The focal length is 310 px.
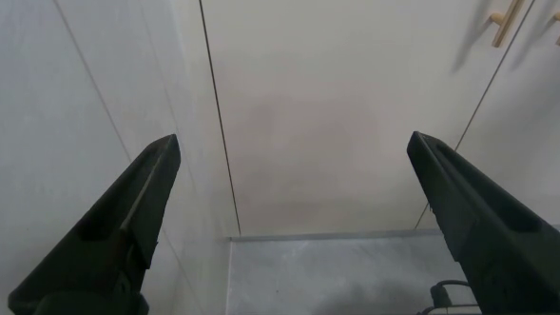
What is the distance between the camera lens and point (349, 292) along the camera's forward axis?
2.382ft

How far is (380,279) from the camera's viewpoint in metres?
0.750

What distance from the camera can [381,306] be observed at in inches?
27.94

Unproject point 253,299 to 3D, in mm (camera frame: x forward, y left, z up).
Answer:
(705, 61, -326)

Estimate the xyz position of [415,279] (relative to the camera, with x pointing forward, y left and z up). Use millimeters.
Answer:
(754, -332, -298)

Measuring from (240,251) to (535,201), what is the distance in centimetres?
66.7

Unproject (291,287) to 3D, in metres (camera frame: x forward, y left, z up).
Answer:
(0.726, -0.027, -0.308)

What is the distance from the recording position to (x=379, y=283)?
0.745 meters

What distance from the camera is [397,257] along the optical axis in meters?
0.788

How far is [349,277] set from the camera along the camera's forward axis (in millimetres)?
749

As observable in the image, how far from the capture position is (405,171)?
595mm

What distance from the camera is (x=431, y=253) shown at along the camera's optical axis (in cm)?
80.2

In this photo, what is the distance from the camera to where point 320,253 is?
783 millimetres

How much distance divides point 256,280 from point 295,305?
0.107m

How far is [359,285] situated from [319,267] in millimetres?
101
